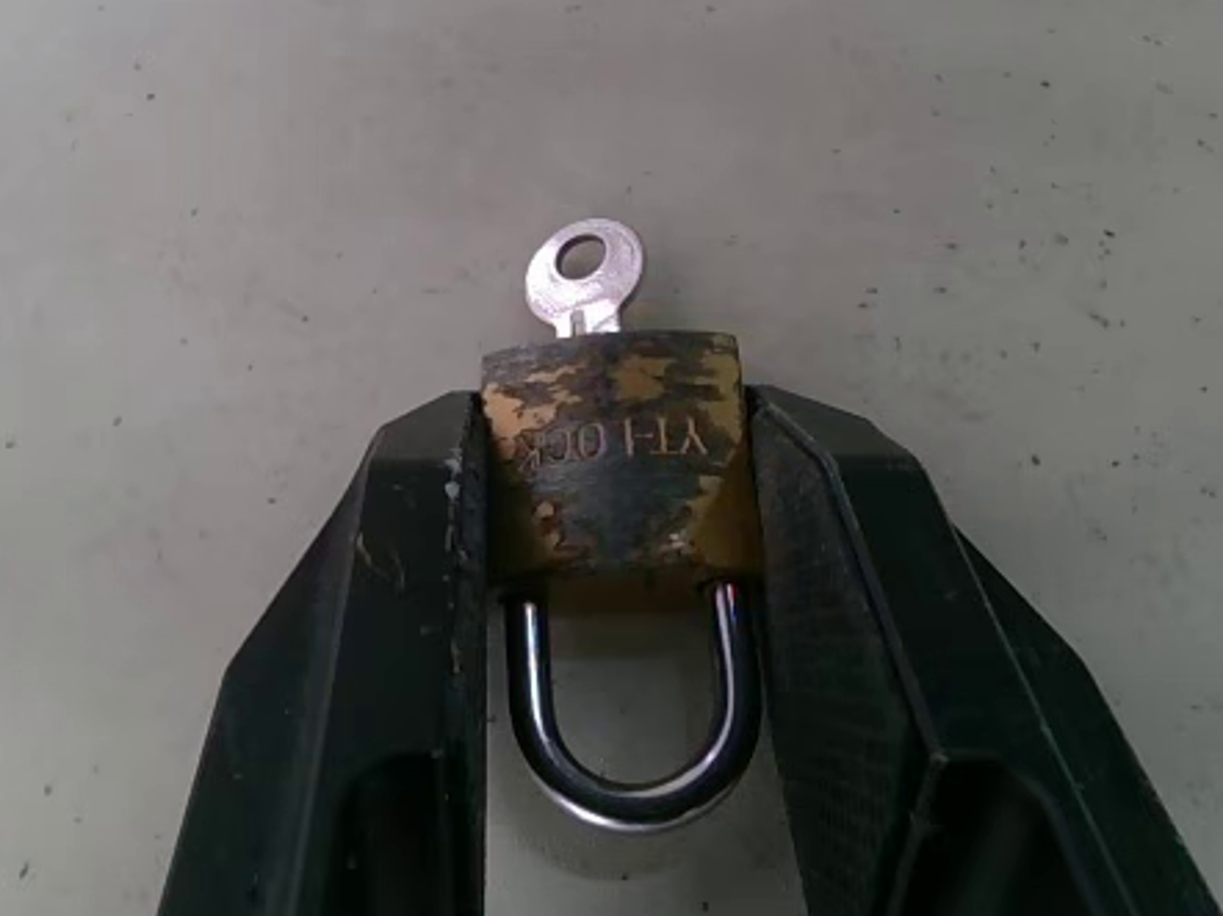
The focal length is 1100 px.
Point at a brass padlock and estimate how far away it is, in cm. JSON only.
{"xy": [623, 482], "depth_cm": 8.7}
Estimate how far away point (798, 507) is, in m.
0.079
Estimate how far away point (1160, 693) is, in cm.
8.6
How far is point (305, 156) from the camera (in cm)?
12.4
